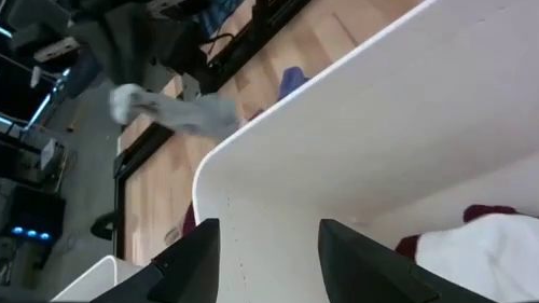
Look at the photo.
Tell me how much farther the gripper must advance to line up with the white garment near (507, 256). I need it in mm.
Looking down the gripper's axis, the fingertips are behind the white garment near (507, 256) by 40 mm.
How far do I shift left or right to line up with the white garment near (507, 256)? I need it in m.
The sideways correction needed to align the end effector with the white garment near (507, 256) is 0.112 m to the right.
